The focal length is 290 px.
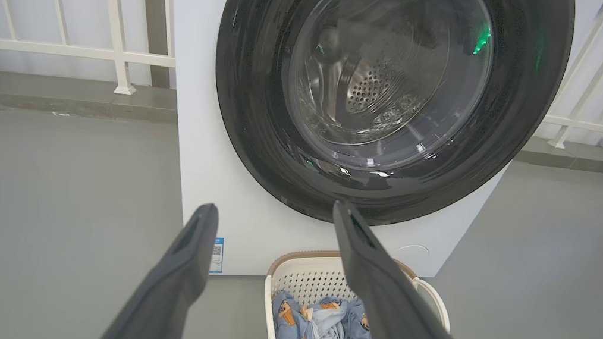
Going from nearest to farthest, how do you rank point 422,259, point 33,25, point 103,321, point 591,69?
point 103,321 → point 422,259 → point 33,25 → point 591,69

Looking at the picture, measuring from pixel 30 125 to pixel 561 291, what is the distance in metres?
1.691

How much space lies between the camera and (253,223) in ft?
1.725

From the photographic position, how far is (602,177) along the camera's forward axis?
144.1 cm

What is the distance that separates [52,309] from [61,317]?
26 mm

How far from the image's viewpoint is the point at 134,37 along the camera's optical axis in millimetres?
1003

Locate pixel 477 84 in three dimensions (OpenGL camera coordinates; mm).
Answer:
(260, 125, -447)

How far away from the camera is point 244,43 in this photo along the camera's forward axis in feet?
1.123

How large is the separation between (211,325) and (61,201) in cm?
50.6

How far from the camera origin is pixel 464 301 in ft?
2.254

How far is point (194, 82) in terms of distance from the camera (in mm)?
380

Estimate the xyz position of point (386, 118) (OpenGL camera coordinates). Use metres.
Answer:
(0.141, 0.084, -0.503)

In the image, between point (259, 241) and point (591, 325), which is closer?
point (259, 241)

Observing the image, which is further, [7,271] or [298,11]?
[7,271]

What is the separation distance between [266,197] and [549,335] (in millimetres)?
686

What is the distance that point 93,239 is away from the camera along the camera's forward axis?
62.5 cm

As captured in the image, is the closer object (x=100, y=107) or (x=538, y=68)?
(x=538, y=68)

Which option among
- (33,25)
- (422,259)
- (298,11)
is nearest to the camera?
(298,11)

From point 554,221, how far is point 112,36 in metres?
1.644

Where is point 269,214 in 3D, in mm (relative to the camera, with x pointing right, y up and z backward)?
(-57, -80, -519)

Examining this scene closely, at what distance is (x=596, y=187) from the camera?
1.330 meters

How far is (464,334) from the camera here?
0.617 meters

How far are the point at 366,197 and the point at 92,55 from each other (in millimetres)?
1082
